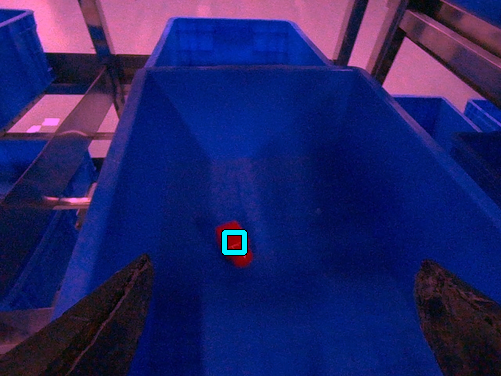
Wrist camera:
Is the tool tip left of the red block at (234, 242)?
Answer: no
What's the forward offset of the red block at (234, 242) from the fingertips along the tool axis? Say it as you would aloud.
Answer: two hundred forty millimetres
